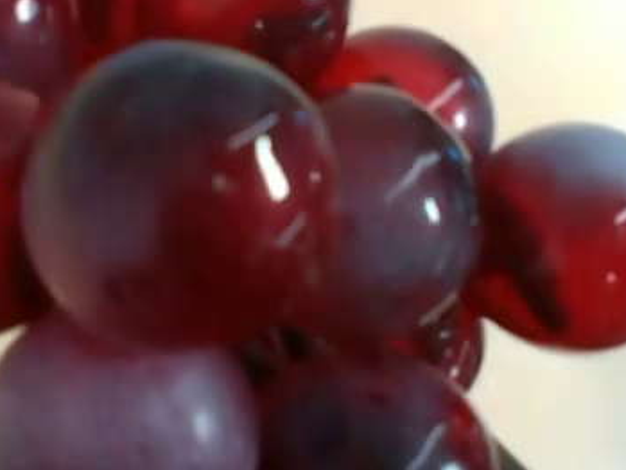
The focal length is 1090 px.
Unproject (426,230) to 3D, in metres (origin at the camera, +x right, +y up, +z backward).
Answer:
(0.008, 0.000, -0.083)

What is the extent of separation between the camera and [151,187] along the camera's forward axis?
0.068 metres

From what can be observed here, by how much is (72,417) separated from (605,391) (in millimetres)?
337

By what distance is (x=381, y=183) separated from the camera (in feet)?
0.271

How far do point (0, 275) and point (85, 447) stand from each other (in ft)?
0.045

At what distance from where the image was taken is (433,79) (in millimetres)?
116

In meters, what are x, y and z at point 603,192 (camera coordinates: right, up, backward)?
(0.024, 0.004, -0.095)

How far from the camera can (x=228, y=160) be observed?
6.9cm

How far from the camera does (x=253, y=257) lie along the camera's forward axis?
0.070m

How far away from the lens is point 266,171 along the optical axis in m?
0.070

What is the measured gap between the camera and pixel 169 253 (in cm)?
6.8

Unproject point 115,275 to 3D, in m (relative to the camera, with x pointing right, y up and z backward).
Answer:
(-0.013, -0.003, -0.070)

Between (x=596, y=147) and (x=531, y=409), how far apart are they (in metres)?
0.289

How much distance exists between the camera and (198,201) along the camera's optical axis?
0.224 feet

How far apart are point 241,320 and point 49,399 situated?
0.015m

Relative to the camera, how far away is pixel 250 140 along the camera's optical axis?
0.070 m
